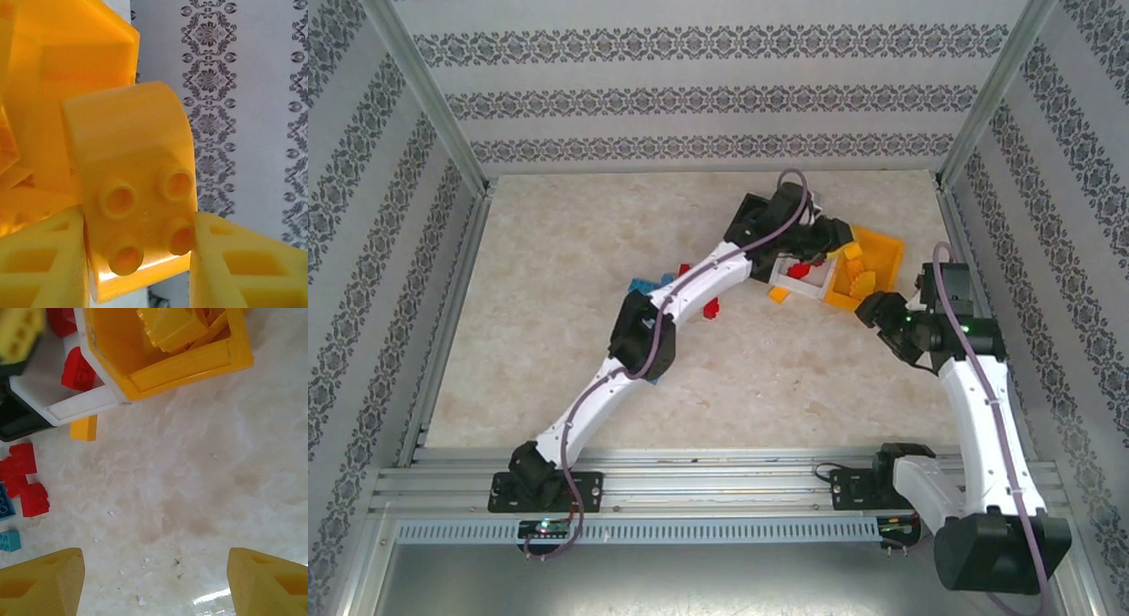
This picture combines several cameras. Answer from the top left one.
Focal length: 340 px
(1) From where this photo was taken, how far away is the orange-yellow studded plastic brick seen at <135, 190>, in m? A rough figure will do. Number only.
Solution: 0.08
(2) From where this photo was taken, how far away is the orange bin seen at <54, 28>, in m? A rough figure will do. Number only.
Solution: 0.21
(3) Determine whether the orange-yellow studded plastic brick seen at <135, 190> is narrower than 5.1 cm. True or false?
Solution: True
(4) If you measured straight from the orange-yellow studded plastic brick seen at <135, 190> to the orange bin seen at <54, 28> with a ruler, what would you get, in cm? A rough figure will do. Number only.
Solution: 16
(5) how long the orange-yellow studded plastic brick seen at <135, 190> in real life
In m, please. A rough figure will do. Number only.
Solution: 0.05
